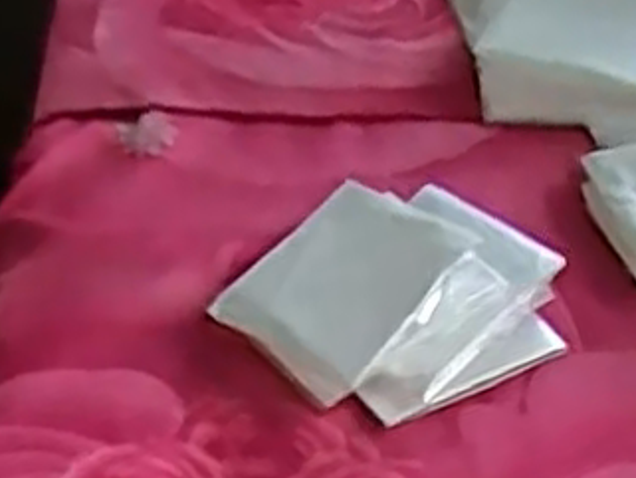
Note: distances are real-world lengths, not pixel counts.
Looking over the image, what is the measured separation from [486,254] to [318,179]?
9.3 cm

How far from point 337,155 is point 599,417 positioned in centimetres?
15.8

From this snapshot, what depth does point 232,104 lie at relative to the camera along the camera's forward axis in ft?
1.89

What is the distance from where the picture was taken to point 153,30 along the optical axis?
24.01 inches

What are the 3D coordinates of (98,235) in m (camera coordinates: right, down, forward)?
(-0.085, -0.002, 0.513)

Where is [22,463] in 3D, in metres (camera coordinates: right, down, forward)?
(-0.098, 0.074, 0.442)

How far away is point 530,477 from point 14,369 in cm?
18.4

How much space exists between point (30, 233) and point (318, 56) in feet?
0.54

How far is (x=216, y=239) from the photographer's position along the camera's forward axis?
0.51 m

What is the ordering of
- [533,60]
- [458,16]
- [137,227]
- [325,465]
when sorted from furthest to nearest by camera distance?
[458,16] → [533,60] → [137,227] → [325,465]

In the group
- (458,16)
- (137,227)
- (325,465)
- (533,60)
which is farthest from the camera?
(458,16)

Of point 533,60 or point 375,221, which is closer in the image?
point 375,221

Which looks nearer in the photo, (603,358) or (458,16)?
(603,358)

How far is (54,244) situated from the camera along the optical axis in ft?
1.68

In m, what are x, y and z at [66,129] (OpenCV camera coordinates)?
(-0.106, -0.046, 0.560)

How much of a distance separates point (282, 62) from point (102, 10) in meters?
0.10

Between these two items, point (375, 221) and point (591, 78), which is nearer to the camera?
point (375, 221)

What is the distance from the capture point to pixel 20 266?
50.3 centimetres

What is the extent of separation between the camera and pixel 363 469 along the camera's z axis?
0.44 m

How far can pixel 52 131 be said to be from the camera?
0.56 metres

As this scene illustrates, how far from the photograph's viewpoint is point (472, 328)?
0.47 metres

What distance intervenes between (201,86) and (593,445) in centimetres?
23.8

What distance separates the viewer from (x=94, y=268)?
50.2cm
